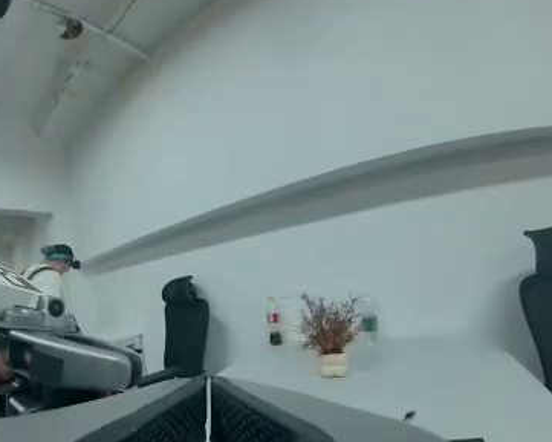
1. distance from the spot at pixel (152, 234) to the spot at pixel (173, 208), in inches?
10.8 in.
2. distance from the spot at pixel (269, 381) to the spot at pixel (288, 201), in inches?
32.5 in.
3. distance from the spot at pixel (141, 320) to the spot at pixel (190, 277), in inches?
30.5 in.
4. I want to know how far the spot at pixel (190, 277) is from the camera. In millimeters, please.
1250 mm.
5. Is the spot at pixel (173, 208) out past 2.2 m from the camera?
No.
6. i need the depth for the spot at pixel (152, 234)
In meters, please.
1.378 m.
